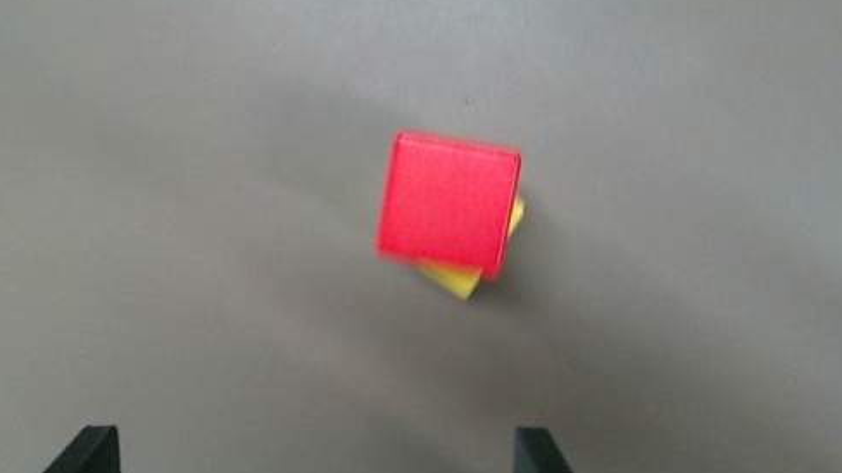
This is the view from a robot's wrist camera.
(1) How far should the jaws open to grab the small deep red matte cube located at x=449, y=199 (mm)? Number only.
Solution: 50
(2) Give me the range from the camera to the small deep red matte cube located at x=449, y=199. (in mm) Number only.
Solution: 267
